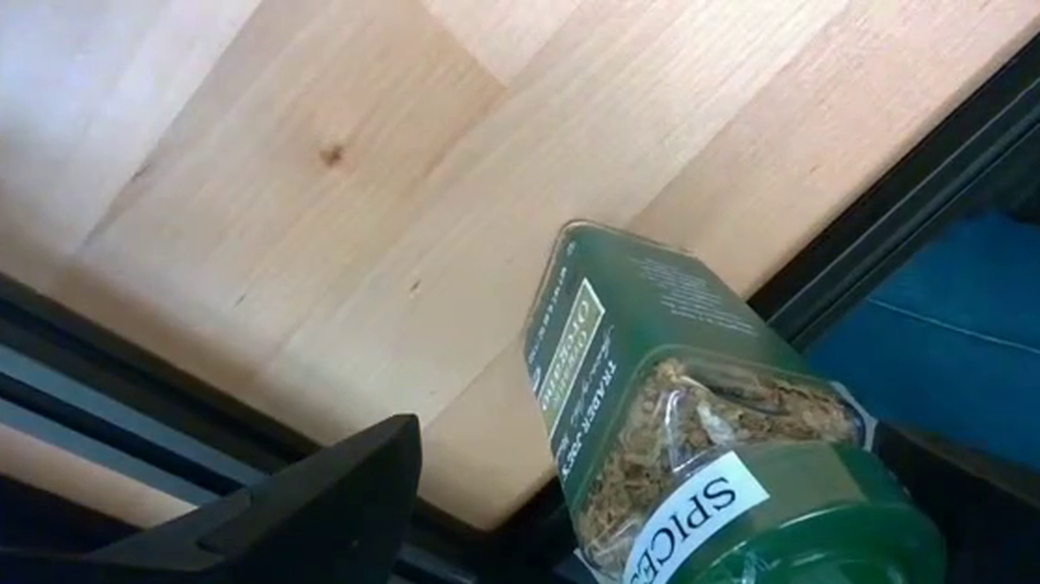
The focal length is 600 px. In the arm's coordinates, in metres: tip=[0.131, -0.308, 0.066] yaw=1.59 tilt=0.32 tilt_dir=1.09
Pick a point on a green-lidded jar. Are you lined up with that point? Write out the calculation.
Green-lidded jar: at (722, 447)
Going straight down, the gripper lands at: (632, 446)
Error right in the image: about 0.004 m
Error up in the image: about 0.016 m
Image right, in the arm's axes = (cos(yaw), sin(yaw)) = (cos(1.59), sin(1.59)) = (-0.019, 1.000)
Image up, in the arm's axes = (-sin(yaw), cos(yaw)) = (-1.000, -0.019)
Move = error right * image right + error up * image up = 0.004 * (-0.019, 1.000) + 0.016 * (-1.000, -0.019) = (-0.016, 0.004) m
Goal = tip + move = (0.131, -0.308) + (-0.016, 0.004) = (0.115, -0.304) m
Length of the move = sqrt((-0.016)^2 + 0.004^2) = 0.016 m
Lined up (within 0.02 m)? 0.016 < 0.02, so yes
